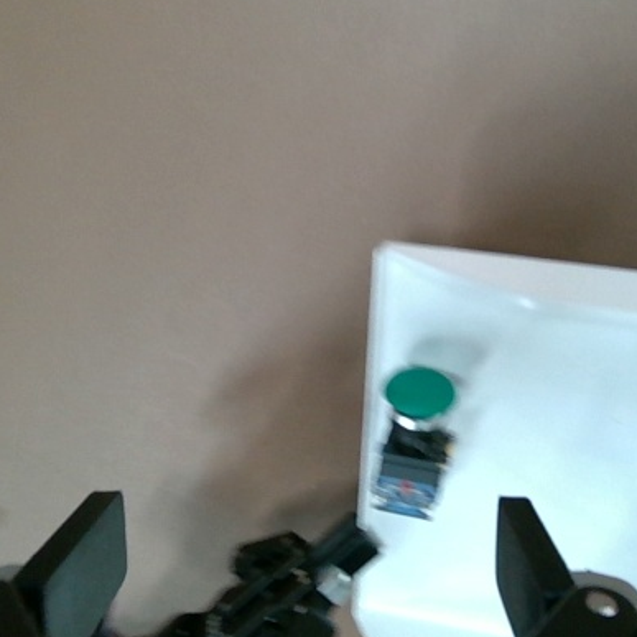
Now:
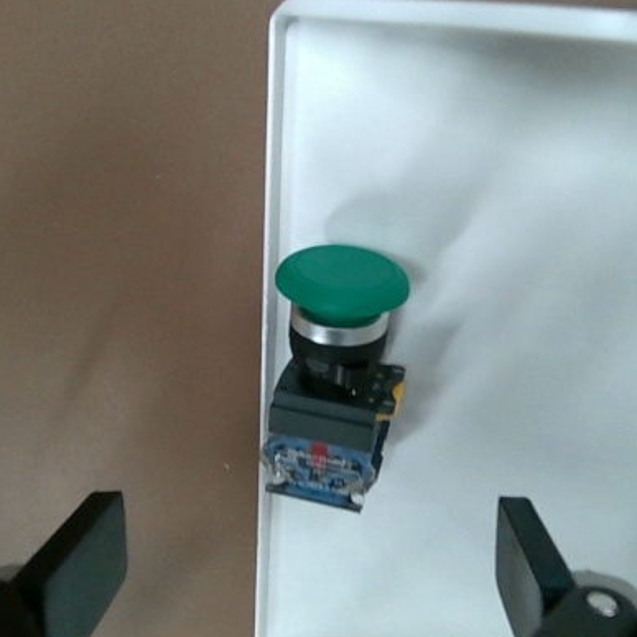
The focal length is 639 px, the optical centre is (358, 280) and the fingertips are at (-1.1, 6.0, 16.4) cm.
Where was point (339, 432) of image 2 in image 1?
[418, 475]
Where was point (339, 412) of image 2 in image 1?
[418, 464]
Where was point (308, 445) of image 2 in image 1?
[400, 482]
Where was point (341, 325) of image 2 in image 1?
[420, 418]
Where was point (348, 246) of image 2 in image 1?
[420, 367]
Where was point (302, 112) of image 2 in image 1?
[391, 295]
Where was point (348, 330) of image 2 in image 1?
[424, 422]
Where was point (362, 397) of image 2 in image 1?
[431, 455]
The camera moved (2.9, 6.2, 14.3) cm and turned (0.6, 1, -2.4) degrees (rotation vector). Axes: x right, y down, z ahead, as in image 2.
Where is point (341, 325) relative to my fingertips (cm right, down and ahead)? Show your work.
Same point in image 1: (420, 418)
Lens distortion: small
With the camera's turn undone = (420, 418) rotated by (-0.6, -1, 2.4) degrees = (403, 427)
Shift in y = 427 - 325 = 102 px
Pixels from centre = 427 - 280 = 147 px
Depth = (focal length * move down - pixels from centre * move ahead) / shift = (639 * 6.2 - 147 * 14.3) / 102 = (3961.8 - 2102.1) / 102 = 1859.7 / 102 = 18.2 cm
Right of the camera = (x - centre x) * depth / focal length = (341 - 358) * 18.2 / 639 = -0.5 cm
Down from the camera = (y - centre y) * depth / focal length = (325 - 280) * 18.2 / 639 = 1.3 cm
From the fingertips = (right, down, depth) - fingertips = (-0.5, 1.3, 18.2) - (-1.1, 6.0, 16.4) = (0.6, -4.7, 1.8) cm
Between the fingers? no
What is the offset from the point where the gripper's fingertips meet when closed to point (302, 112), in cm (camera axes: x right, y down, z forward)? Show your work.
Same point in image 1: (391, 295)
Lens distortion: small
With the camera's turn undone = (391, 295) rotated by (-0.6, -1, 2.4) degrees = (379, 303)
Shift in y = 303 - 112 = 191 px
Pixels from centre = 303 - 280 = 23 px
Depth = (focal length * move down - pixels from centre * move ahead) / shift = (639 * 6.2 - 23 * 14.3) / 191 = (3961.8 - 328.9) / 191 = 3632.9 / 191 = 19.0 cm
Right of the camera = (x - centre x) * depth / focal length = (302 - 358) * 19.0 / 639 = -1.7 cm
Down from the camera = (y - centre y) * depth / focal length = (112 - 280) * 19.0 / 639 = -5.0 cm
From the fingertips = (right, down, depth) - fingertips = (-1.7, -5.0, 19.0) - (-1.1, 6.0, 16.4) = (-0.6, -11.0, 2.6) cm
Between the fingers? no
